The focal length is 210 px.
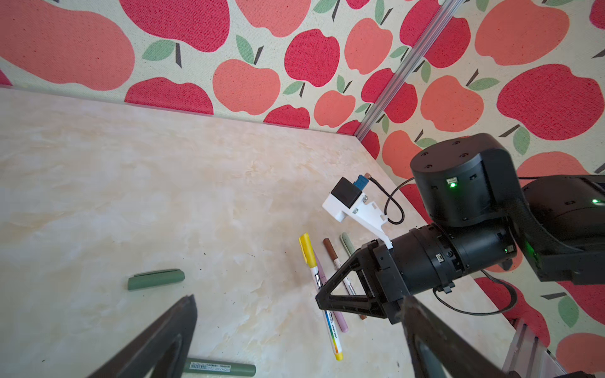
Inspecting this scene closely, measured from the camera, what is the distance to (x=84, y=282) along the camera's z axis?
23.7 cm

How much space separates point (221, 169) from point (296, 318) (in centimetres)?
29.1

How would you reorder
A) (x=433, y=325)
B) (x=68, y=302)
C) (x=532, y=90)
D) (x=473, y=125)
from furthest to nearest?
1. (x=473, y=125)
2. (x=532, y=90)
3. (x=68, y=302)
4. (x=433, y=325)

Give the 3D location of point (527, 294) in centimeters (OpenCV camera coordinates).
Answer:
(60.3, 27.0, 55.5)

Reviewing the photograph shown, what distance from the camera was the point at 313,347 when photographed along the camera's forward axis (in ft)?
0.973

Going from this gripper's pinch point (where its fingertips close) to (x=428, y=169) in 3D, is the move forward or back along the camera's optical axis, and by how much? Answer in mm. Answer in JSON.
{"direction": "forward", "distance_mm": 94}

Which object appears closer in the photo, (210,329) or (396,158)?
(210,329)

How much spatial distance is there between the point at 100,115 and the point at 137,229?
0.244 m

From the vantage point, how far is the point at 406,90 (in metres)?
0.784

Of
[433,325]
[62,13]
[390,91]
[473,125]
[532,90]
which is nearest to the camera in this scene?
[433,325]

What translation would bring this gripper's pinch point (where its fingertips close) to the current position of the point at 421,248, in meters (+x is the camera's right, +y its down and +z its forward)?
(0.127, 0.010, 0.123)

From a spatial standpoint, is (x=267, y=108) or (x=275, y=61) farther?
(x=267, y=108)

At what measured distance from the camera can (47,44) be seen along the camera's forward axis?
14.05 inches

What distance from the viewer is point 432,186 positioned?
0.616ft

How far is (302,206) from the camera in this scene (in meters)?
0.473

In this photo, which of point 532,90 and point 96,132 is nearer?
point 96,132

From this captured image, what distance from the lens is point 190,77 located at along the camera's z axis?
0.491 metres

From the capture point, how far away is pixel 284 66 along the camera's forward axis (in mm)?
583

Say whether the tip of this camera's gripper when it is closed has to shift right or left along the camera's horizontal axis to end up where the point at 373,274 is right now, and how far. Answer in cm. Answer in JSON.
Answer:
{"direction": "right", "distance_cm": 8.0}

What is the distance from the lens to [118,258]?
0.263 meters

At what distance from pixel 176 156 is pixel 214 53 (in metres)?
0.245

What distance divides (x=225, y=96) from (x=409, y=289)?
561 mm

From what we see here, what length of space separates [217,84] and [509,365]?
875 millimetres

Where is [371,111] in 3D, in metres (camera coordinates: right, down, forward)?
(0.302, -0.278, 0.866)

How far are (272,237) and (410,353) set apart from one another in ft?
1.020

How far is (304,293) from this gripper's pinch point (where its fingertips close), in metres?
0.273

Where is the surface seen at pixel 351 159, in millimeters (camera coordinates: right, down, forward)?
(184, -80, 727)
